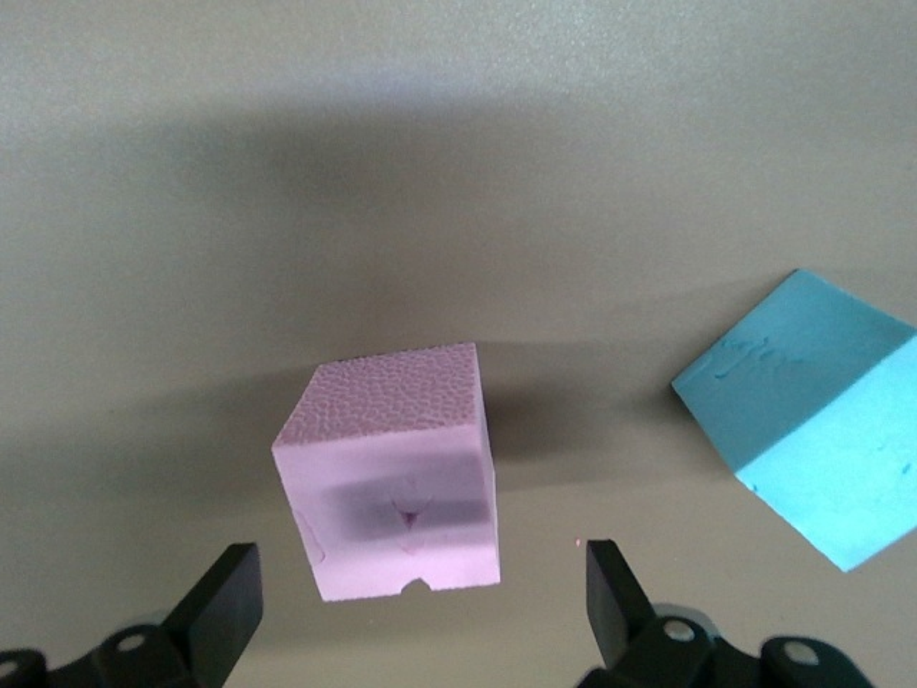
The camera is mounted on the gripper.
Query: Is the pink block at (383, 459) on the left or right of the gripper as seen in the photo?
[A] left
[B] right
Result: [A]
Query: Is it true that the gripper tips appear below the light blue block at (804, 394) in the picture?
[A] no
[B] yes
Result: [B]
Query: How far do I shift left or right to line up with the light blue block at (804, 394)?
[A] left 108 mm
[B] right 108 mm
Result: [B]
